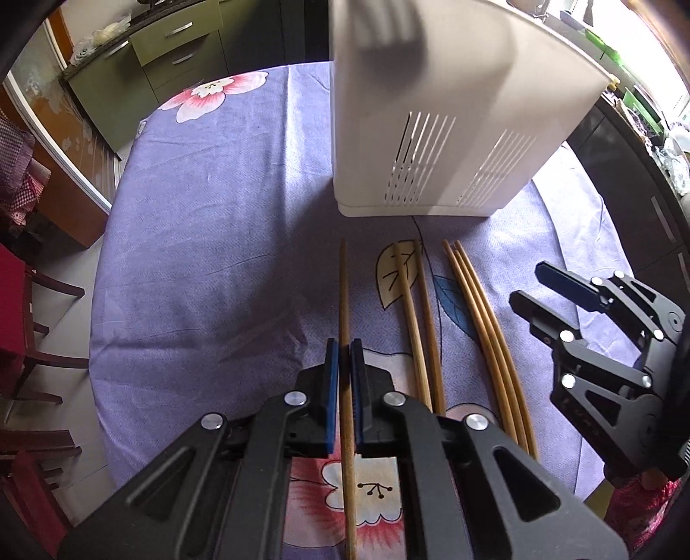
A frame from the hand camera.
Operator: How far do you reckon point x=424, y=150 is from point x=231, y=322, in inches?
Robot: 5.9 inches
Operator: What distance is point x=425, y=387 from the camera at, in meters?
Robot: 0.147 meters
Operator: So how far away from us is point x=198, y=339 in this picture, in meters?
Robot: 0.153 meters
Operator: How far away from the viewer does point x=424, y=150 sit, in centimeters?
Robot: 11.9 centimeters
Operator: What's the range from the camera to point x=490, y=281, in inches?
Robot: 6.9 inches
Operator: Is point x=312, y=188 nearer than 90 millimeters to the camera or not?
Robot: no
